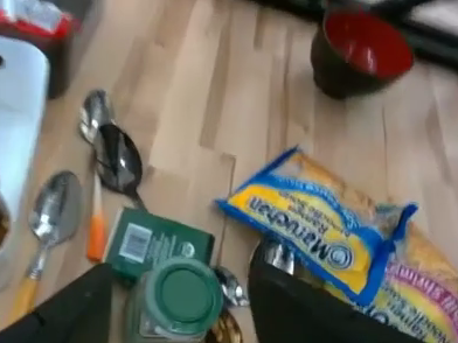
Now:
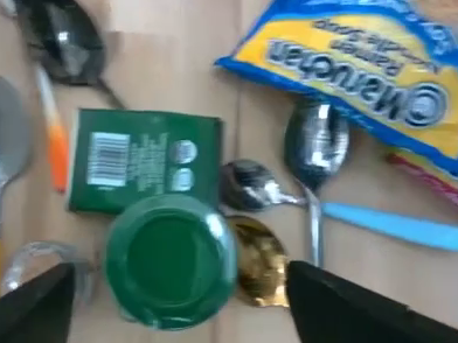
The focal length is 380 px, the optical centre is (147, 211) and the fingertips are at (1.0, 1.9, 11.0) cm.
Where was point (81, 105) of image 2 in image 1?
[124, 205]
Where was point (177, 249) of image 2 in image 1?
[188, 286]
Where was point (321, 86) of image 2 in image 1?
[279, 231]
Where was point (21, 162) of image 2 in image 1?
[70, 232]
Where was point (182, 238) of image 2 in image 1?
[192, 281]
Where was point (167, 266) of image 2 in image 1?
[181, 295]
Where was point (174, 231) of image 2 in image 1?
[187, 276]
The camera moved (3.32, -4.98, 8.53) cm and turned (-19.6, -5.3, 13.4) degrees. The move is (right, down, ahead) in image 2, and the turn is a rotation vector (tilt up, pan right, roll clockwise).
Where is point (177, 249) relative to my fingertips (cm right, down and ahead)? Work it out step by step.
Match in image 1: (188, 286)
Lens distortion: small
Corrected for the turn = (188, 286) rotated by (19.6, 5.3, -13.4) degrees = (225, 140)
Shift in y = 140 - 249 = -109 px
Pixels from centre = 140 - 211 = -71 px
Depth = (focal length * move down - pixels from centre * move ahead) / shift = (380 * (-4.98) - (-71) * 8.53) / (-109) = (-1892.4 - (-605.63)) / (-109) = -1286.77 / (-109) = 11.8 cm
Right of the camera = (x - centre x) * depth / focal length = (177 - 147) * 11.8 / 380 = 0.9 cm
Down from the camera = (y - centre y) * depth / focal length = (249 - 211) * 11.8 / 380 = 1.2 cm
From the fingertips = (right, down, depth) - fingertips = (0.9, 1.2, 11.8) - (1.0, 1.9, 11.0) = (-0.1, -0.7, 0.8) cm
If I closed now, would that point be between the fingertips? maybe
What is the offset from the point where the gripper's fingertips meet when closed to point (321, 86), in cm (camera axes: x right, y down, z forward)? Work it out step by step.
Match in image 1: (279, 231)
Lens distortion: small
Corrected for the turn = (279, 231) rotated by (19.6, 5.3, -13.4) degrees = (314, 57)
Shift in y = 57 - 86 = -29 px
Pixels from centre = 57 - 211 = -154 px
Depth = (focal length * move down - pixels from centre * move ahead) / shift = (380 * (-4.98) - (-154) * 8.53) / (-29) = (-1892.4 - (-1313.62)) / (-29) = -578.78 / (-29) = 20.0 cm
Right of the camera = (x - centre x) * depth / focal length = (321 - 147) * 20.0 / 380 = 9.2 cm
Down from the camera = (y - centre y) * depth / focal length = (86 - 211) * 20.0 / 380 = -6.6 cm
From the fingertips = (right, down, depth) - fingertips = (9.2, -6.6, 20.0) - (1.0, 1.9, 11.0) = (8.2, -8.5, 9.0) cm
If I closed now, would that point be between the fingertips? no
